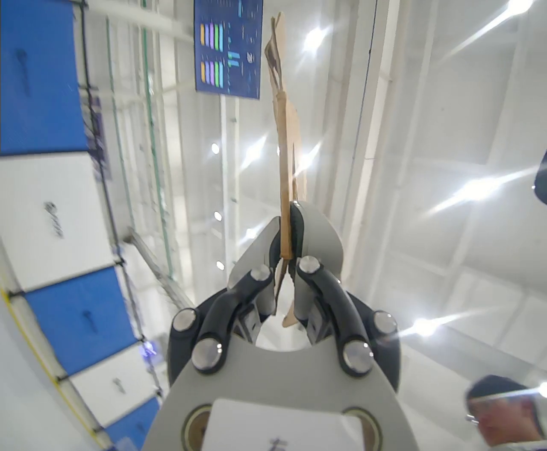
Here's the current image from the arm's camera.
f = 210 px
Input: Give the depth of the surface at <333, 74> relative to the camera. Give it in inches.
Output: 150.8
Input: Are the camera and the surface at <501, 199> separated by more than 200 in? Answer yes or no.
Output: No.
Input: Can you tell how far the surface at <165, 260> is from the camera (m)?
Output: 6.004
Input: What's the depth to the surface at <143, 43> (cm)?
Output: 341.6
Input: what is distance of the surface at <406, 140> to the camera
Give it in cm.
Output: 355.5
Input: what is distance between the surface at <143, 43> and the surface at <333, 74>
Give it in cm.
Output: 353.0
